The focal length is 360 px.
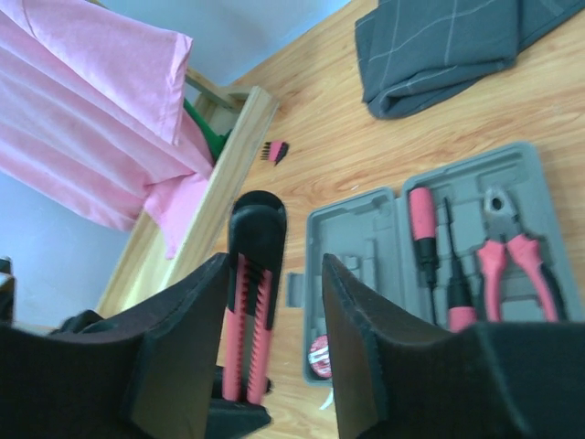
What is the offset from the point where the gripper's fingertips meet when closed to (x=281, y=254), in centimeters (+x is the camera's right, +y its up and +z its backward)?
(0.3, 0.4, -0.2)

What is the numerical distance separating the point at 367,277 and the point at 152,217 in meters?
0.551

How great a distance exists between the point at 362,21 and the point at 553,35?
10.59 inches

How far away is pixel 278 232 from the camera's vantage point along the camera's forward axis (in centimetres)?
14.5

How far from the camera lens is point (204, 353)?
105mm

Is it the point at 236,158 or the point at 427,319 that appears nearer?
the point at 427,319

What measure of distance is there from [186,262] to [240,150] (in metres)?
0.211

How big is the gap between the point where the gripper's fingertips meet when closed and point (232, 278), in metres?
0.021

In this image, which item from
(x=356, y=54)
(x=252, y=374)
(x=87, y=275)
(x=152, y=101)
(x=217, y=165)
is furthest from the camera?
(x=87, y=275)

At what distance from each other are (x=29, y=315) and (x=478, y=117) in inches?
32.90

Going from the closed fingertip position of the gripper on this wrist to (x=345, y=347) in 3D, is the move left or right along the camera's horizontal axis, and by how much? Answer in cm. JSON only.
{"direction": "right", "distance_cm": 2.0}

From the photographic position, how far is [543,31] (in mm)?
339

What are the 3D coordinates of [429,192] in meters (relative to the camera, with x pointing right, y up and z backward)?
(0.139, 0.025, -0.353)

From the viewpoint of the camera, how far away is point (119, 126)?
55.0 centimetres

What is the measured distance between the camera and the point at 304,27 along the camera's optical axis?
2.154ft

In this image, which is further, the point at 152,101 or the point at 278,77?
the point at 278,77

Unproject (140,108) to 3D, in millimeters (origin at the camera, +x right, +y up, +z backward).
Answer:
(-195, 142, -461)

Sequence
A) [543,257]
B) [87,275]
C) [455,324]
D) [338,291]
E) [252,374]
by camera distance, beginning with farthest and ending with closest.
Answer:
[87,275], [455,324], [543,257], [252,374], [338,291]

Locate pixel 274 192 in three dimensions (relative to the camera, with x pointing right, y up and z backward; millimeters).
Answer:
(-24, 38, -557)

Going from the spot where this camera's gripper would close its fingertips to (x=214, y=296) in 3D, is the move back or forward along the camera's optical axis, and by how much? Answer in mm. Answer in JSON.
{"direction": "back", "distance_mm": 30}

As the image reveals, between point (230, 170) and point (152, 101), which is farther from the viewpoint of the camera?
point (230, 170)

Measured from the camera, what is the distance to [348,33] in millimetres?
562

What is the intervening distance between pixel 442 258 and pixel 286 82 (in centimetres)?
44.6

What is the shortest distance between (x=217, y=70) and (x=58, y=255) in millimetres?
523

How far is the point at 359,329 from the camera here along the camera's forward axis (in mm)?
74

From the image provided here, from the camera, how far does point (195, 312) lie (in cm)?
9.4

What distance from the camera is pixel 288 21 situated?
657 mm
